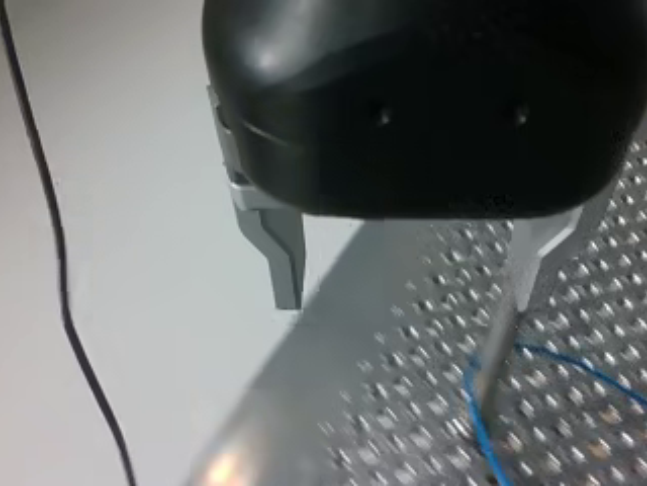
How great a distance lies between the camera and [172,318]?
35.7 centimetres

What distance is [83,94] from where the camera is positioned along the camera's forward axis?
474 millimetres

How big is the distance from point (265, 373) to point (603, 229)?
22.9 cm

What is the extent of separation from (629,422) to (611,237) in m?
0.122

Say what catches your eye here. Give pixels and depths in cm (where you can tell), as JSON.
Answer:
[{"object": "post", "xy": [500, 351], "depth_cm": 24.1}, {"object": "cable", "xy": [579, 363]}]

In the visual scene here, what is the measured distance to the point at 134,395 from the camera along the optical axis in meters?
0.331

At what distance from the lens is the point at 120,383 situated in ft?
1.100

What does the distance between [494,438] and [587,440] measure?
0.156 ft

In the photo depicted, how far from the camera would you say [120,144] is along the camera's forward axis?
442 mm

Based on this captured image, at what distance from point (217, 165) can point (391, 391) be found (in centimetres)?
20.1

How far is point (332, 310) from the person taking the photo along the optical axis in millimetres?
355

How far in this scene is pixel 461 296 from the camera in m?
0.356

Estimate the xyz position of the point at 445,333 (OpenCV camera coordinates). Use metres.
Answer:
(0.069, 0.051, 0.343)

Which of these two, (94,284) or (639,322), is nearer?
(639,322)

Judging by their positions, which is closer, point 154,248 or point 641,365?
point 641,365

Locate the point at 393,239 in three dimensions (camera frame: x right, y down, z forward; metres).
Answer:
(0.044, -0.002, 0.383)

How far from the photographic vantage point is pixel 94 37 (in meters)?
0.516

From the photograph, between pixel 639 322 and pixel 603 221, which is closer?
pixel 639 322
